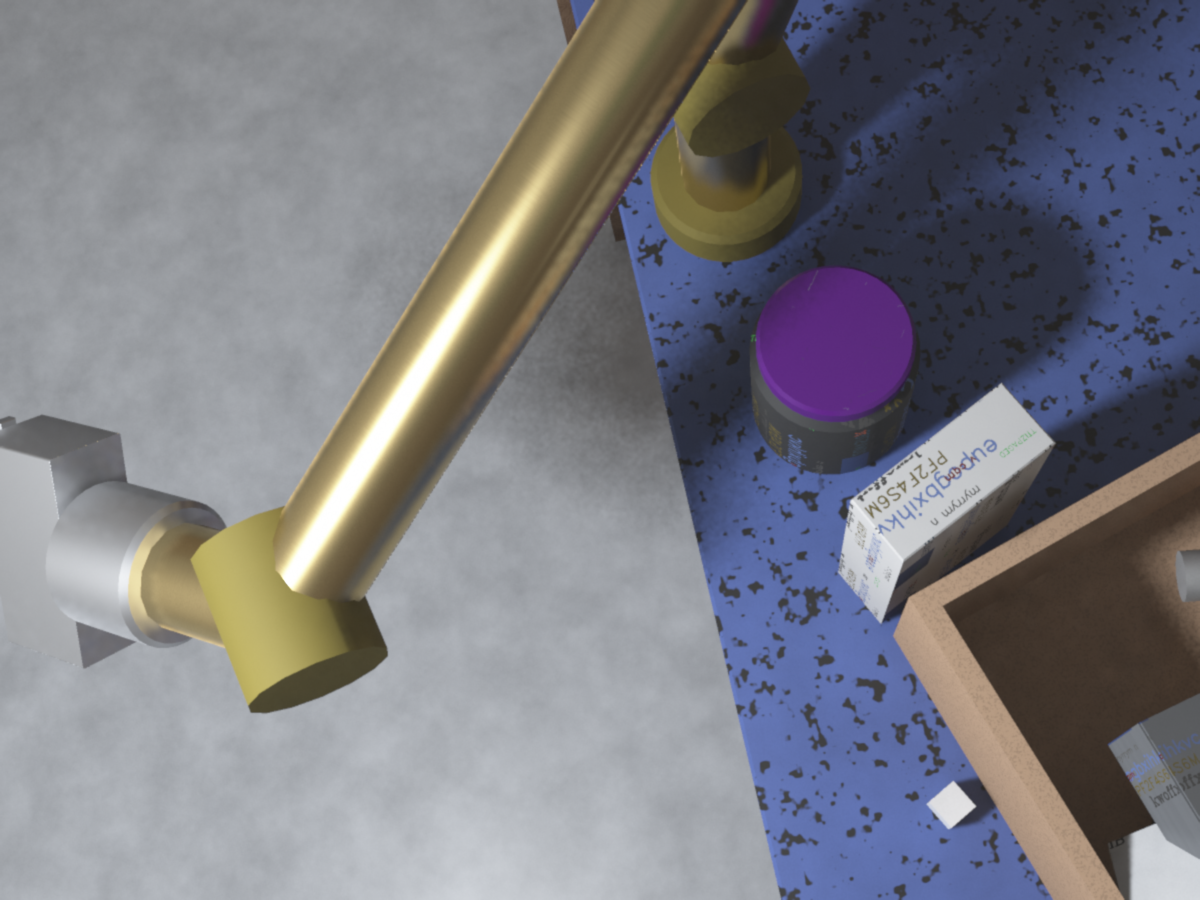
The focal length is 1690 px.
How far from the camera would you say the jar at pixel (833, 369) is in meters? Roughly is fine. around 0.86 m
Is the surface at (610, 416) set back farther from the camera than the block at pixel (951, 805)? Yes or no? yes
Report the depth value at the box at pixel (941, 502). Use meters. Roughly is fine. around 0.77 m
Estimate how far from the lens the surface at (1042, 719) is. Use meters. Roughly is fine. around 0.91 m
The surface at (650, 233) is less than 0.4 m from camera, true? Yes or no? no
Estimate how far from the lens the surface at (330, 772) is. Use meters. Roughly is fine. around 1.69 m
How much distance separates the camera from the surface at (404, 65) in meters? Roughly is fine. around 1.89 m
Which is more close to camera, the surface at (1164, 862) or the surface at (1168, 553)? the surface at (1164, 862)
